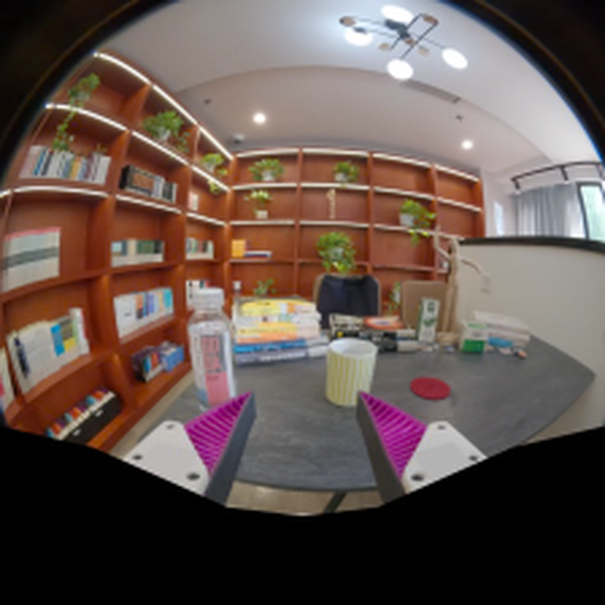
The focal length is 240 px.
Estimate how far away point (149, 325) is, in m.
1.430
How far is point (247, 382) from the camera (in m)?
0.419
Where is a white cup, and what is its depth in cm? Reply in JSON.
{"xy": [352, 363], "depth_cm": 33.7}
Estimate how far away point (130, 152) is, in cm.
107.0
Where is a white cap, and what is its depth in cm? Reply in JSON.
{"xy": [203, 298], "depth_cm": 25.3}
